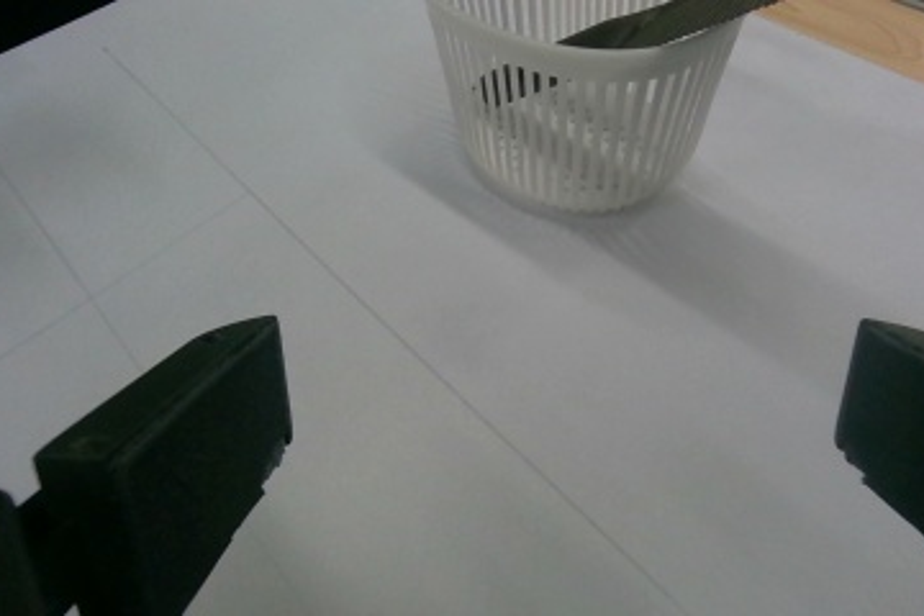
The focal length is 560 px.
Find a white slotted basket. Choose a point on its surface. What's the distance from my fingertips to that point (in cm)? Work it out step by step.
Where the fingertips would meet: at (553, 339), depth ≈ 11.2 cm
White slotted basket: at (581, 134), depth ≈ 22.6 cm
Ahead = object depth - fingertip depth = 22.6 - 11.2 = 11.4 cm
Right of the fingertips ≈ 2.0 cm
Down from the fingertips ≈ -7.6 cm
Total distance = √(ahead² + right² + down²) = √(11.4² + 2.0² + (-7.6)²) = 13.8 cm
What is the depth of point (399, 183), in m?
0.30
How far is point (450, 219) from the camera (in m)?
0.28
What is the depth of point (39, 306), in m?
0.27
